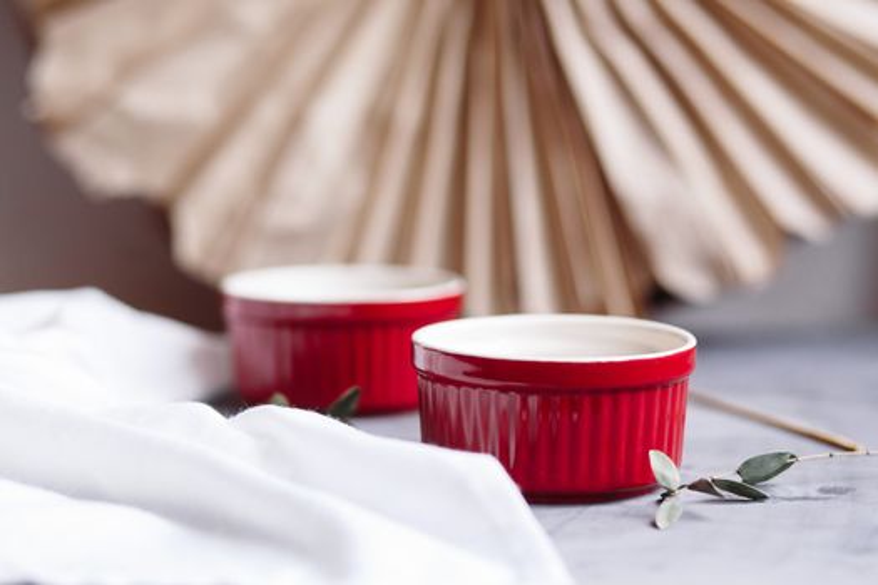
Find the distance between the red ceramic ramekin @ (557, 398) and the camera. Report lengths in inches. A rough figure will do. About 23 in.
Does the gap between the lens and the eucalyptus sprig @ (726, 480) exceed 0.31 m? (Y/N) Y
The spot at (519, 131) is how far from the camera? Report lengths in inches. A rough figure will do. Around 32 in.
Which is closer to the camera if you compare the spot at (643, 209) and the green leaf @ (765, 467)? The green leaf @ (765, 467) is the nearer one.
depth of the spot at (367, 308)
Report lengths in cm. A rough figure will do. It's 70 cm away.
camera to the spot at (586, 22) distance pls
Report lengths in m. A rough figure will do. Close to 0.80 m.
